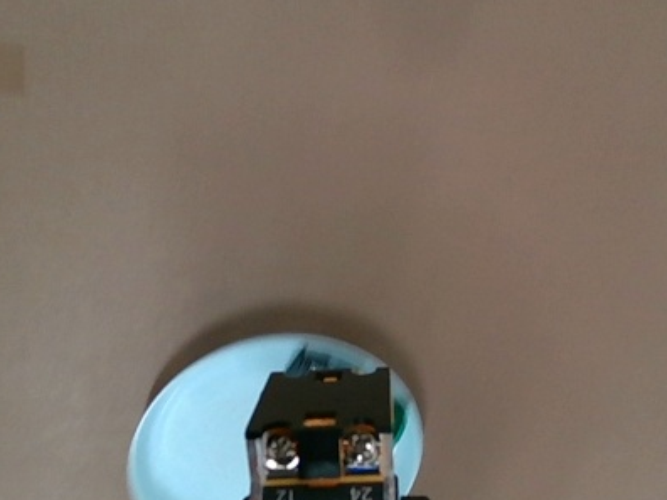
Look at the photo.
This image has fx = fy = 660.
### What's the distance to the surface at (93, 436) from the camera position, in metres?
Maybe 0.411 m.

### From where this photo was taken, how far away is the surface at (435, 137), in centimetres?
It's about 37.0 cm away.

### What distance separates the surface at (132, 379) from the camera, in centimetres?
40.0 cm.

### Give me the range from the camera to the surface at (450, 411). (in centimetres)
44.0 cm, roughly.

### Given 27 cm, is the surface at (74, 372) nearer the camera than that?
No

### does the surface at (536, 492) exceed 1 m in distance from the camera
No

